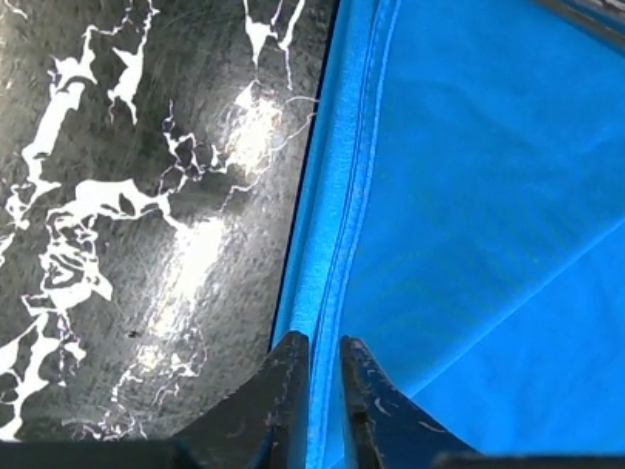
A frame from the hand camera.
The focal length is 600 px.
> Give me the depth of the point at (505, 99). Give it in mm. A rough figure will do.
~224 millimetres
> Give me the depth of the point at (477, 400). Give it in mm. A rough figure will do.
~270 millimetres
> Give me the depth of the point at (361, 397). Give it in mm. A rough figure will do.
~100 millimetres
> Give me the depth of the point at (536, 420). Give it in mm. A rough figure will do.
~285 millimetres
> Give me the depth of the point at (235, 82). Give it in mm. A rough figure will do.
~199 millimetres
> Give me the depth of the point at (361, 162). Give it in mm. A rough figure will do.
~213 millimetres
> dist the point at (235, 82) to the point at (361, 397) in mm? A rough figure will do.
~129 millimetres
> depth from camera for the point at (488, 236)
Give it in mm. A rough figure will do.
~241 millimetres
